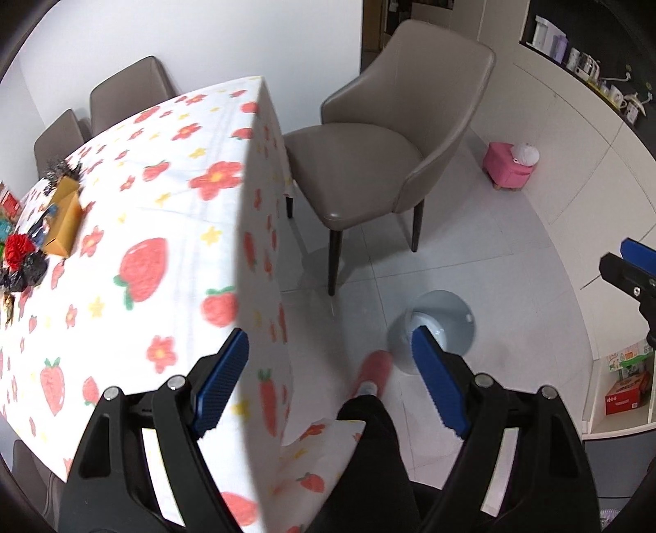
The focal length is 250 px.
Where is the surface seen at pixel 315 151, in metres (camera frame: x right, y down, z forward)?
(-0.041, -0.359, 0.731)

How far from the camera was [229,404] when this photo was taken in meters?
0.152

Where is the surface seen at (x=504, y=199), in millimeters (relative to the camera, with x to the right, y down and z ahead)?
(1090, -410, 1242)

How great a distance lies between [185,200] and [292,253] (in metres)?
0.833

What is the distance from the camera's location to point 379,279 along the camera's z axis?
101.2cm

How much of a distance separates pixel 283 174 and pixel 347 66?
0.694 m

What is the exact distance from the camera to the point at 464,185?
1286 mm

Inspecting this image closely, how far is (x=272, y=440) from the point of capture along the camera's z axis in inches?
7.58

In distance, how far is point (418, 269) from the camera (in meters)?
1.029

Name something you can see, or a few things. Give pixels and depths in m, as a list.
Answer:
- tabletop (172, 230): 0.228 m

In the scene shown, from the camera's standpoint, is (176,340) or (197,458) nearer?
(197,458)

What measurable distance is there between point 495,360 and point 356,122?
3.583 ft

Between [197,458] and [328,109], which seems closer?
[197,458]

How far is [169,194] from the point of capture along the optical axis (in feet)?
0.837

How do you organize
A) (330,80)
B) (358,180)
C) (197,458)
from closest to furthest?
1. (197,458)
2. (358,180)
3. (330,80)

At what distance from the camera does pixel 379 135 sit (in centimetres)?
77.6

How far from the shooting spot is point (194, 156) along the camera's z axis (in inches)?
11.47

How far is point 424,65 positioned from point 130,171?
79.0 cm
